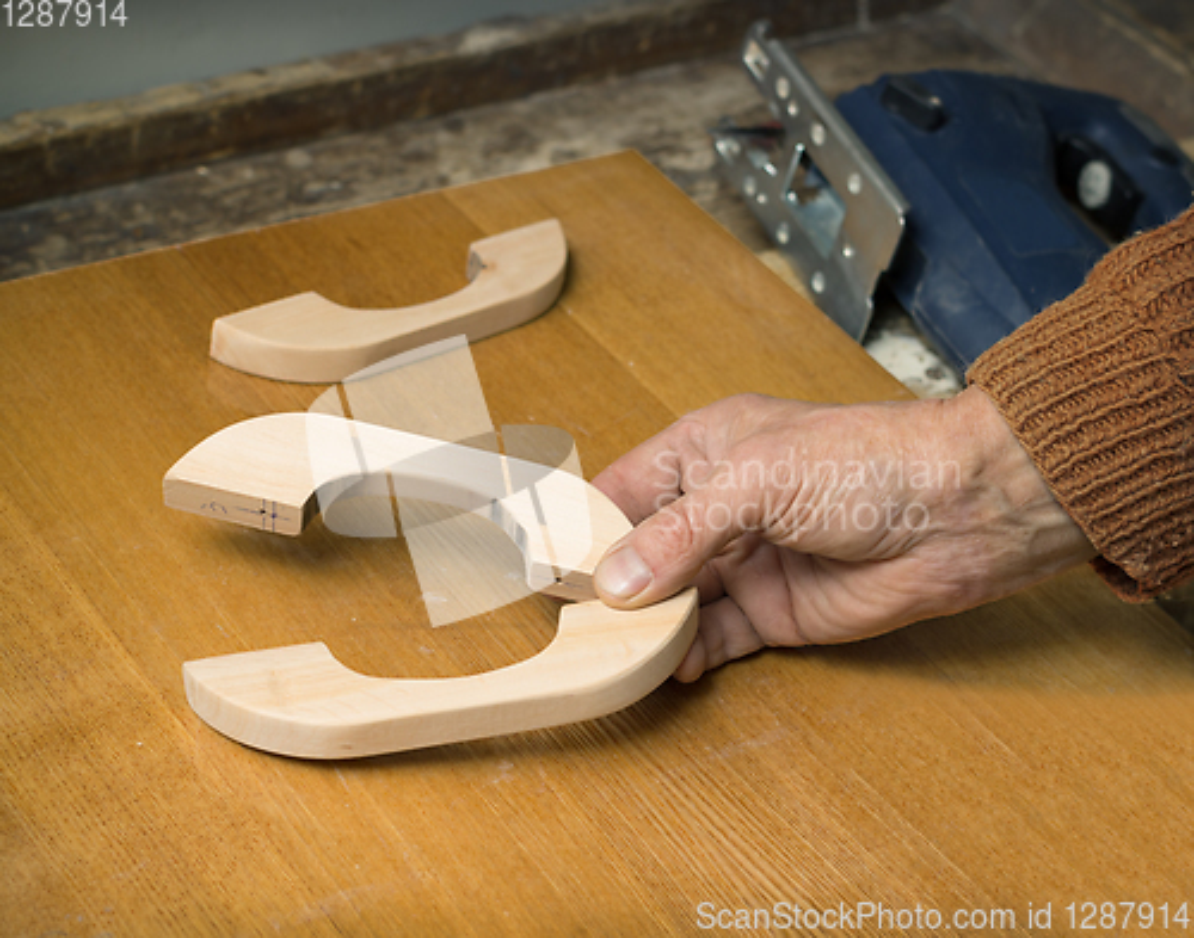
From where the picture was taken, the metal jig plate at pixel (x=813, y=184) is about 74.4 cm away.
